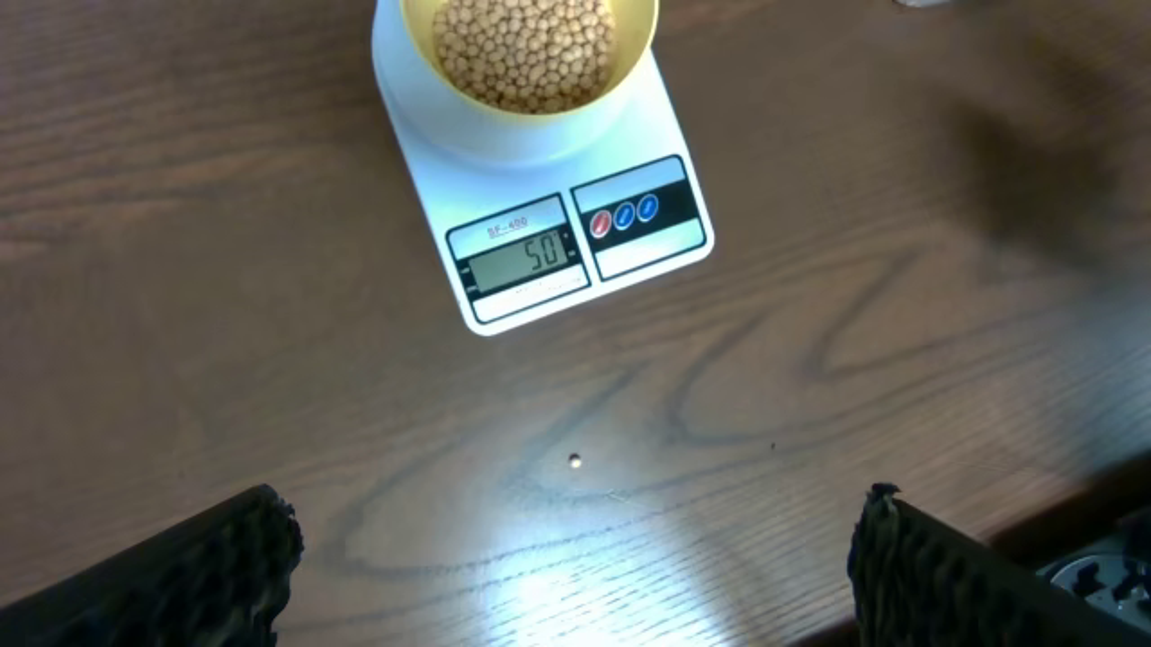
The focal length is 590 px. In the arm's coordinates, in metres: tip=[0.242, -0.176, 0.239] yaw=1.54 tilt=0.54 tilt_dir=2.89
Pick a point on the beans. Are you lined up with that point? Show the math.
Beans: at (531, 44)
Going straight down, the gripper lands at: (522, 411)
Error right in the image ~ -0.001 m
Error up in the image ~ 0.191 m
Image right, in the arm's axes = (cos(yaw), sin(yaw)) = (cos(1.54), sin(1.54)) = (0.031, 1.000)
Image up, in the arm's axes = (-sin(yaw), cos(yaw)) = (-1.000, 0.031)
Move = error right * image right + error up * image up = -0.001 * (0.031, 1.000) + 0.191 * (-1.000, 0.031) = (-0.191, 0.005) m
Goal = tip + move = (0.242, -0.176) + (-0.191, 0.005) = (0.051, -0.171) m
Distance to move = sqrt((-0.191)**2 + 0.005**2) = 0.191 m
Lined up (within 0.02 m)? 0.191 >= 0.02, so no
